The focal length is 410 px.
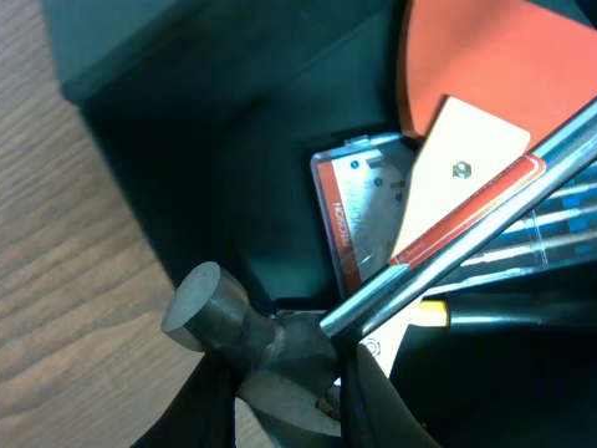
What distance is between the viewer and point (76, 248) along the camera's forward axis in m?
0.205

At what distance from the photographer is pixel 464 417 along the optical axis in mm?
178

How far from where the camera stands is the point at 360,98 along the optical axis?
189 millimetres

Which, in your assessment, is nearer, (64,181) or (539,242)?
(539,242)

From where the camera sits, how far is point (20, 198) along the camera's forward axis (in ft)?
0.685

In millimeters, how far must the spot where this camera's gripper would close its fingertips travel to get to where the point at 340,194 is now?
101

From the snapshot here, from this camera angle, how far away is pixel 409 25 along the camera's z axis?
0.161 m

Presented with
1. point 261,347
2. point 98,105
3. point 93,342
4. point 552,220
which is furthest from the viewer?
point 93,342

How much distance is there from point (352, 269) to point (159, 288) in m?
0.096

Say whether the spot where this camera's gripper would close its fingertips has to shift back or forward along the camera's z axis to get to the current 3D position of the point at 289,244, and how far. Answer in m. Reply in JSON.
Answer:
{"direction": "forward", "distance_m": 0.095}

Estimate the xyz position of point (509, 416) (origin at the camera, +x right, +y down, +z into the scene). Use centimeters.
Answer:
(8.7, 8.0, 16.7)

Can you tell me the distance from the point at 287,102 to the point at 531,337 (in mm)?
153

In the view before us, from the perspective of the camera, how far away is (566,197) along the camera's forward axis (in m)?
0.172

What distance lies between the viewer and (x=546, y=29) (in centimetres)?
15.5

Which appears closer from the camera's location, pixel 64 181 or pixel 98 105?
pixel 98 105

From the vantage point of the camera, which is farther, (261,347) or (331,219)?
(331,219)

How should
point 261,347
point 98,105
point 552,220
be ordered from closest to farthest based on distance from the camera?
point 261,347, point 98,105, point 552,220

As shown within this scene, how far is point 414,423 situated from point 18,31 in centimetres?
26.2

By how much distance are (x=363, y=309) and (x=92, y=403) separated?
0.181 m

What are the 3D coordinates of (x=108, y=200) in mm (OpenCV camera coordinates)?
(-97, -12, 204)

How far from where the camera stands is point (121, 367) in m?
0.200

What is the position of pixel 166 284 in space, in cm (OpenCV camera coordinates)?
(-6.6, 3.0, 19.9)

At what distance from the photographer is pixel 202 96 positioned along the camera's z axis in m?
0.158

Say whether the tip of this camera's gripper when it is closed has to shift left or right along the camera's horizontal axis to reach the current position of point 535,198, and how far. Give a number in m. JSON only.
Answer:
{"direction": "right", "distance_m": 0.050}

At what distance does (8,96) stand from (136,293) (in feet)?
0.416

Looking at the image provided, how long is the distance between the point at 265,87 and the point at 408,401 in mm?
157

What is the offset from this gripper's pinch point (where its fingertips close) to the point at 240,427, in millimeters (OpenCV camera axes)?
(-26, 64, 97)
